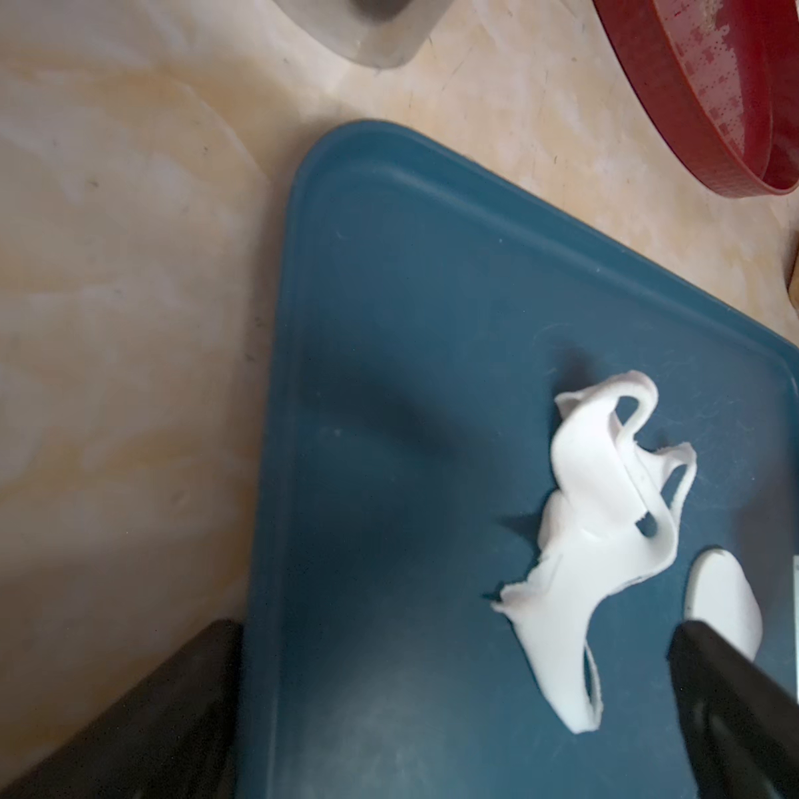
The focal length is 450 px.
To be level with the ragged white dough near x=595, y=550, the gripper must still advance 2.2 inches.
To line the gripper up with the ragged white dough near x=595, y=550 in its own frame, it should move 2.0 inches to the right and 1.1 inches down.
